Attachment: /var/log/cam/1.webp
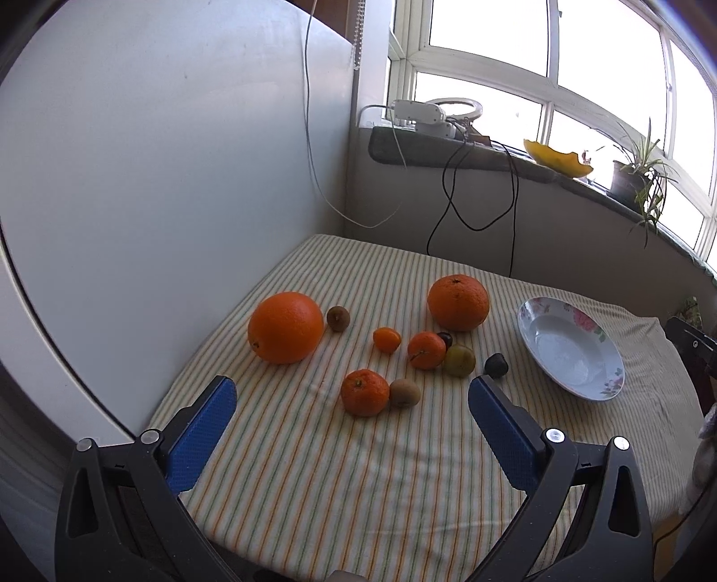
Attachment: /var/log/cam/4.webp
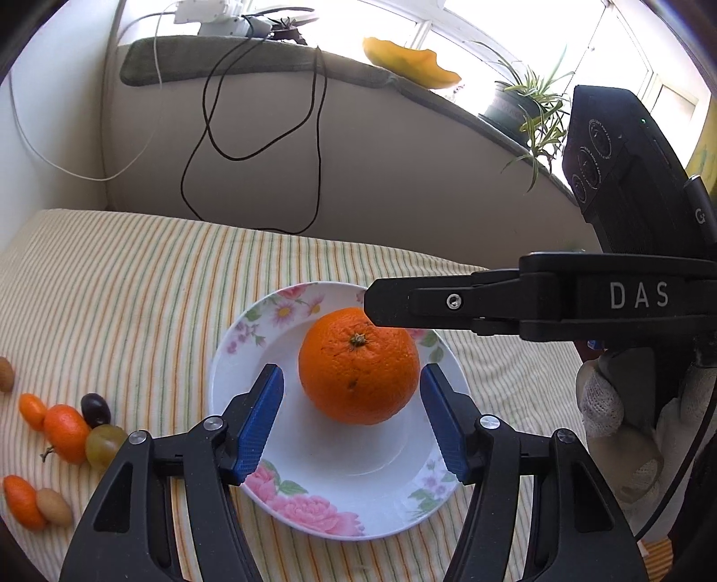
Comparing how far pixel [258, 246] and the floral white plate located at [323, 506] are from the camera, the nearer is the floral white plate located at [323, 506].
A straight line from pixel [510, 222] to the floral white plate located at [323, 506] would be 63.9 centimeters long.
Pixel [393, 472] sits 14.9 centimeters from the camera.
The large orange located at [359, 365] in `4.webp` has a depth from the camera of 13.8 centimeters.
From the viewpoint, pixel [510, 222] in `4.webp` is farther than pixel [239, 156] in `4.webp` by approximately 17.8 centimeters.
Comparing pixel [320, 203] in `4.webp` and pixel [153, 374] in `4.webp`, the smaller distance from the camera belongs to pixel [153, 374] in `4.webp`.
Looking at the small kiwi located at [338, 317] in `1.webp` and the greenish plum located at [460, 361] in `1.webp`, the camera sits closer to the greenish plum.
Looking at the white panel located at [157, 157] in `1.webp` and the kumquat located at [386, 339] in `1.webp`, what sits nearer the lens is the white panel.
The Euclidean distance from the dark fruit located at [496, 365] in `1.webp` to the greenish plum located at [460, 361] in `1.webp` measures 4.5 centimeters.
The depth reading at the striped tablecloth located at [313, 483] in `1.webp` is 16.3 centimeters.
